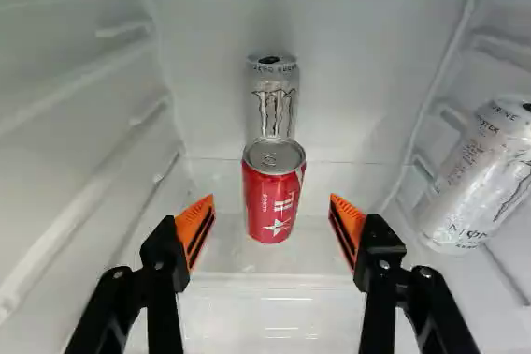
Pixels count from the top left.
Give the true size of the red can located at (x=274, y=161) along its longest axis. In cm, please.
about 10.4cm
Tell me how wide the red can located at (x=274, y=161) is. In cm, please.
about 4.9cm
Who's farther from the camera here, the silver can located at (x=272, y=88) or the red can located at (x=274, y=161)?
the silver can
